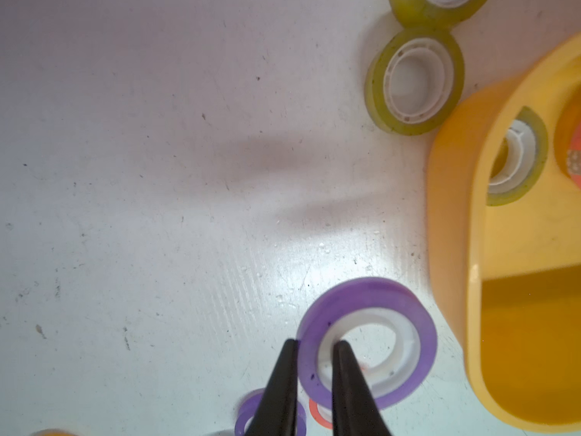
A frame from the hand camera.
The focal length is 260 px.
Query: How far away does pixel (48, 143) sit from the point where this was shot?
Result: In camera coordinates, pixel (48, 143) has a depth of 155 millimeters.
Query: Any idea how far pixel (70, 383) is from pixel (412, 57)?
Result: Between pixel (70, 383) and pixel (412, 57), the distance is 303 millimeters.
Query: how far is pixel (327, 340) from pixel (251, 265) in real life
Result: The distance of pixel (251, 265) from pixel (327, 340) is about 89 millimeters.
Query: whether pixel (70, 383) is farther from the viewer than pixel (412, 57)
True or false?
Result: true
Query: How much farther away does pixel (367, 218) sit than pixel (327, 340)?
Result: Relative to pixel (327, 340), pixel (367, 218) is further back by 66 millimeters.
